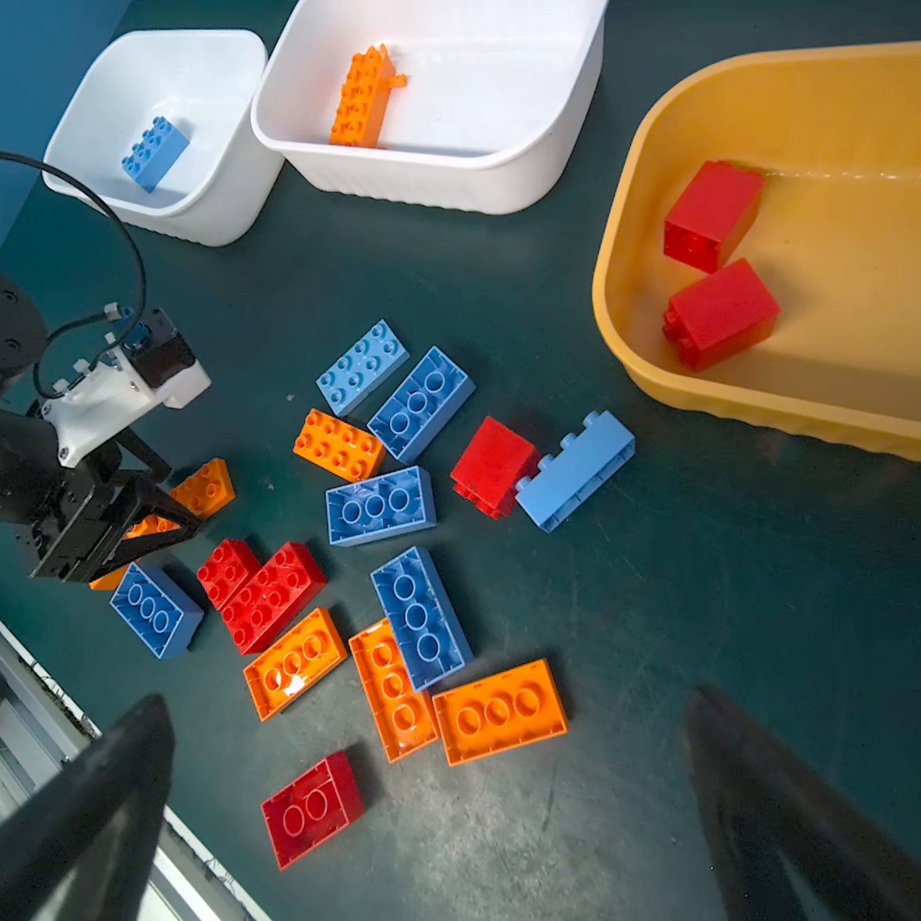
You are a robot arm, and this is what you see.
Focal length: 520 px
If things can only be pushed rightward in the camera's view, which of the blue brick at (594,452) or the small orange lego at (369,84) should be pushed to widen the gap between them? the blue brick
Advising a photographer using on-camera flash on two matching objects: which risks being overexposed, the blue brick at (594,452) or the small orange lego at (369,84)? the blue brick
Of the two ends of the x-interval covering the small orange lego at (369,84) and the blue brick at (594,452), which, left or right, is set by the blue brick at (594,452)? right
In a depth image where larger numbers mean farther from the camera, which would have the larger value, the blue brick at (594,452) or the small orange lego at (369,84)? the small orange lego
